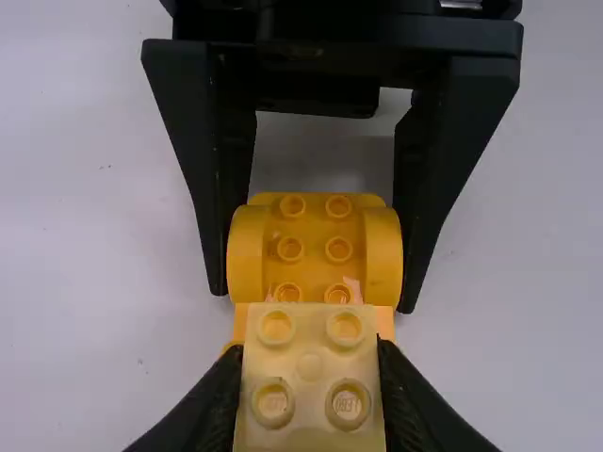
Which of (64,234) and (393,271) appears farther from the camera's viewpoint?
(64,234)

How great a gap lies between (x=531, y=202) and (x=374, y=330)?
0.107m

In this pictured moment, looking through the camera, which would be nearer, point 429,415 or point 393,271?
point 429,415

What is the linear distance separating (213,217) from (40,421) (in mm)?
96

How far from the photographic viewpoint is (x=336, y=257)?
12.2cm

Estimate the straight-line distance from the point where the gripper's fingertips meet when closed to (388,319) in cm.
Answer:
3.3

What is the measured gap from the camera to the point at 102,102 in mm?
186

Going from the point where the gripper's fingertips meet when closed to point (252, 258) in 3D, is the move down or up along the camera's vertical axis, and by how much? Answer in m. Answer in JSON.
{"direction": "up", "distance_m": 0.025}

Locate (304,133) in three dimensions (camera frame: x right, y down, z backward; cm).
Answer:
(-0.2, -4.5, -17.3)

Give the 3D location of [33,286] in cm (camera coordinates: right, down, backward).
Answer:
(-11.1, 2.3, -14.7)

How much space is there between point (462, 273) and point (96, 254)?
0.148 m

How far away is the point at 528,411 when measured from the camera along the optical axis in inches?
4.82

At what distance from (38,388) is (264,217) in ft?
0.339

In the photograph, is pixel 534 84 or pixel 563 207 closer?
pixel 563 207

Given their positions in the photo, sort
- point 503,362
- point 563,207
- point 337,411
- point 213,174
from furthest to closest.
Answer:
point 563,207 > point 503,362 > point 213,174 > point 337,411

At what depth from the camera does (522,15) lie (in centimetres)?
20.2

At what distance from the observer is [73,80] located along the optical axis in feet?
0.633

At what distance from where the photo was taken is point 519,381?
12.6 cm

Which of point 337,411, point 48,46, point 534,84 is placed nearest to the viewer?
point 337,411

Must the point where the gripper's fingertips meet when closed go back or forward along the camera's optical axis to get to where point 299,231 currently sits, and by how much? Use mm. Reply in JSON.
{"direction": "forward", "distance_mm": 30}

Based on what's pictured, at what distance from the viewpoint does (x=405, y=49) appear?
9.3 cm

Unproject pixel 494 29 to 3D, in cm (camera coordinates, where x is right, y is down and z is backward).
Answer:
(4.6, -5.0, -9.1)

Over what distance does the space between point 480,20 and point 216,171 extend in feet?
0.263

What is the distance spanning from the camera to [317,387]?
0.279 ft

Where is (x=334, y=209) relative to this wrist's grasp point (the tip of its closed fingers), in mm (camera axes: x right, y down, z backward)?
(8, -41, -31)

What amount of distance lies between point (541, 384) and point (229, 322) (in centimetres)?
11.2

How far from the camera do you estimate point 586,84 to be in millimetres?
180
